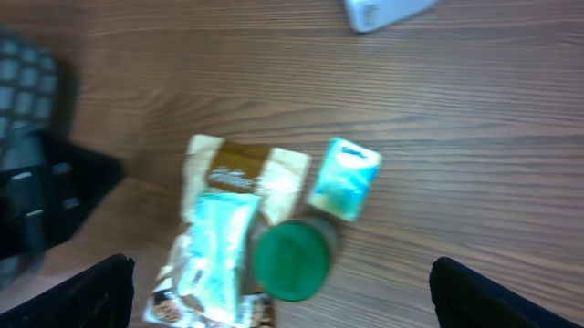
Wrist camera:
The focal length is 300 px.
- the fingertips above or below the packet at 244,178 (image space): below
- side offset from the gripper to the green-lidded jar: 4mm right
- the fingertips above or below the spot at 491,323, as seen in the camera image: above
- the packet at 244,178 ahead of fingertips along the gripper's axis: 218mm
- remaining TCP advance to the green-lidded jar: 121mm
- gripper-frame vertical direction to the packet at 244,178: down
